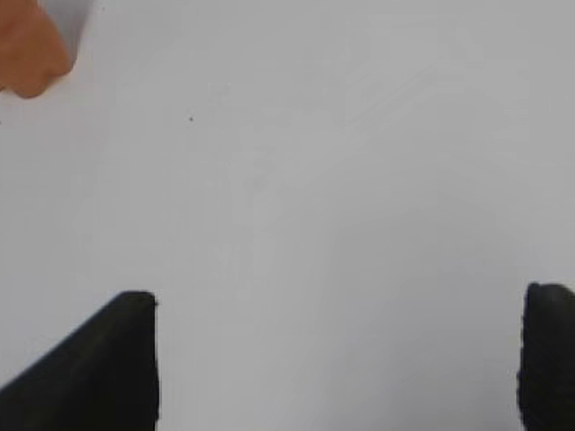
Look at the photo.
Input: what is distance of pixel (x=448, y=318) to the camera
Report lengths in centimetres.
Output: 37.9 centimetres
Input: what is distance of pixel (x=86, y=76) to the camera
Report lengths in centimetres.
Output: 51.4 centimetres
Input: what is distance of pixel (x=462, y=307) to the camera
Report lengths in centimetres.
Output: 38.2 centimetres
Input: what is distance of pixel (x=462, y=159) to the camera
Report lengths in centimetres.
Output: 44.0 centimetres
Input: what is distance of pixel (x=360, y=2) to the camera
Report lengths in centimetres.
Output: 53.5 centimetres
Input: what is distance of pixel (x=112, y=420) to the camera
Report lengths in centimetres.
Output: 10.3 centimetres
